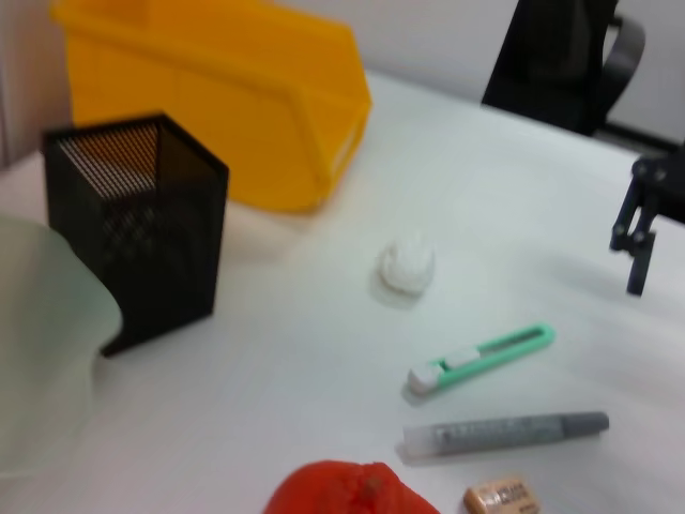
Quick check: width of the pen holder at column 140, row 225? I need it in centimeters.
8.2
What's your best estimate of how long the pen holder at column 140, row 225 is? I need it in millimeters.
127
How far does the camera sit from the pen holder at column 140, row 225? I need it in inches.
12.9
